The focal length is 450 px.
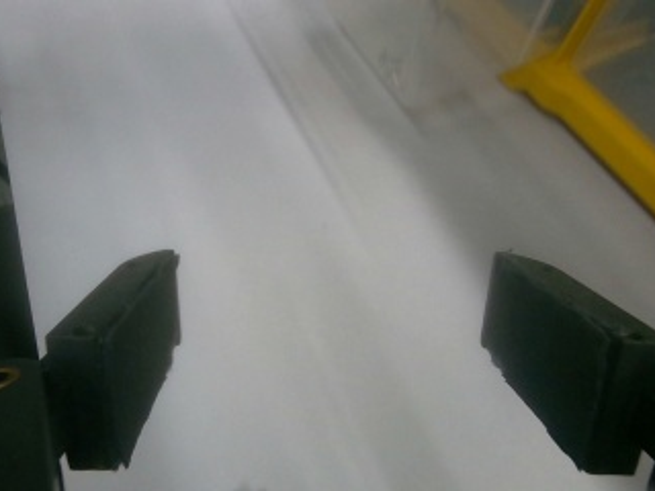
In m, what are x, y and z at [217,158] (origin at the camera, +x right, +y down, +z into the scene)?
(-0.060, -0.047, 0.238)

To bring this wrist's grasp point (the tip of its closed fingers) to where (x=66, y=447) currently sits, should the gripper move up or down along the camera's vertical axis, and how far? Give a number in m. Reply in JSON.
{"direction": "down", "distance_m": 0.025}

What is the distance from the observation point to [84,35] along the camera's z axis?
0.28 m

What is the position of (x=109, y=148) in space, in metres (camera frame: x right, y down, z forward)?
(-0.122, -0.054, 0.238)

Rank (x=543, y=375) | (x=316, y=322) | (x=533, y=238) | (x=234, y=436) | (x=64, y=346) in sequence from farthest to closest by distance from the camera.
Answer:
(x=533, y=238), (x=316, y=322), (x=234, y=436), (x=543, y=375), (x=64, y=346)

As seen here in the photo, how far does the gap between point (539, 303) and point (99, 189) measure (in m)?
0.22

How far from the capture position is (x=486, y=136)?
0.830 feet

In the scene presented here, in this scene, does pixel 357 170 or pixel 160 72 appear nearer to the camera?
pixel 357 170

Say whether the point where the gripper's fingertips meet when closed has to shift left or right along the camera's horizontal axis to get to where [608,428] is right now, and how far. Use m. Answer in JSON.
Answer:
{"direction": "right", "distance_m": 0.044}

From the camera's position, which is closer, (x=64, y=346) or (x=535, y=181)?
(x=64, y=346)

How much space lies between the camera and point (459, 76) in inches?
9.39

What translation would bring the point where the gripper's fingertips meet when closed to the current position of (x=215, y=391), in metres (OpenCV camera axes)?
(-0.046, 0.055, 0.071)

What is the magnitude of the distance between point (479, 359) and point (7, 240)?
323mm

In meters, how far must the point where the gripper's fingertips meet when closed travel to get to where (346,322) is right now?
0.09

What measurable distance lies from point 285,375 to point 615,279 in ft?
0.52

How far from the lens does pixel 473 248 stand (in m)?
0.22

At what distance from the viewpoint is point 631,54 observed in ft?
0.71

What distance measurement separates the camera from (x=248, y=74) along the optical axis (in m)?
0.27

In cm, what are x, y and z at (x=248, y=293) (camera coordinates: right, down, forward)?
(-3.7, 2.2, 20.4)

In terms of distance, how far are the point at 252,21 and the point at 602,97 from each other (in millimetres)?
208

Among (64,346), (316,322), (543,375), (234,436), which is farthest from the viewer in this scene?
(316,322)

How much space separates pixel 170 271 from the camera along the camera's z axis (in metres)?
0.09

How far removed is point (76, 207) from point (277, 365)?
13.3cm

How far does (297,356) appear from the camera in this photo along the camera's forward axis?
0.631ft

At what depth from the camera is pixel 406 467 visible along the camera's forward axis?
176 millimetres

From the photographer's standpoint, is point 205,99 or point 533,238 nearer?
point 533,238

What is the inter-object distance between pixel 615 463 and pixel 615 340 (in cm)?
2.1
